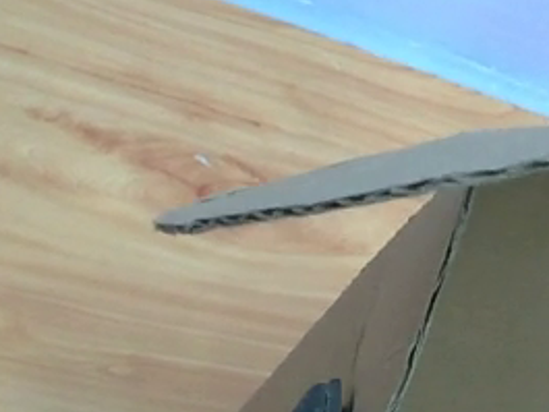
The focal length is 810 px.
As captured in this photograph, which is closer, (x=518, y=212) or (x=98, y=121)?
(x=518, y=212)

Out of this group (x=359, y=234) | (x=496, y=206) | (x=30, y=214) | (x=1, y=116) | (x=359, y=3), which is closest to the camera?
(x=496, y=206)

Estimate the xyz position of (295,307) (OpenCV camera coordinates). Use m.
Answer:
(0.011, 0.050, 0.397)

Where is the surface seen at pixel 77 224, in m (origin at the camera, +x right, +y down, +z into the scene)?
(-0.088, 0.009, 0.379)

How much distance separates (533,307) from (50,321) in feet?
0.74

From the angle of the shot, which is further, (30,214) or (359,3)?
(359,3)

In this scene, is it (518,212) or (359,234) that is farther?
(359,234)

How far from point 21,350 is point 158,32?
21.7cm

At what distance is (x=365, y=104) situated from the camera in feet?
1.69

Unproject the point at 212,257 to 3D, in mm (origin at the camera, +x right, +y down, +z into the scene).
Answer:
(-29, 26, 397)

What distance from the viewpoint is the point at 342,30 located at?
0.55 metres

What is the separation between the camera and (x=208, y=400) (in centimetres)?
34.9

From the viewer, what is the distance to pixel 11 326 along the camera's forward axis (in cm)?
33.6

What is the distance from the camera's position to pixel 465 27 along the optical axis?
0.56 meters

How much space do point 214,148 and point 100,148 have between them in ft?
0.20

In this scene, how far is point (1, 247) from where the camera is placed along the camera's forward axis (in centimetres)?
35.7

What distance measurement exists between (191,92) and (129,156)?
6.5 centimetres

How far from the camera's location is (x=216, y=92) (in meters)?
0.47

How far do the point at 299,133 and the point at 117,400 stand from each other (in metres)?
0.20

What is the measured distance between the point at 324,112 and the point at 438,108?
0.09 metres

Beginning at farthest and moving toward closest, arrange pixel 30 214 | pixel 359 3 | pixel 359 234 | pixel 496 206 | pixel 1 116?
pixel 359 3
pixel 359 234
pixel 1 116
pixel 30 214
pixel 496 206

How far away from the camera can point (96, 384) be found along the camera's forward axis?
0.34m

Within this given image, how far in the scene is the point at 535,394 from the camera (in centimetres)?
21.6
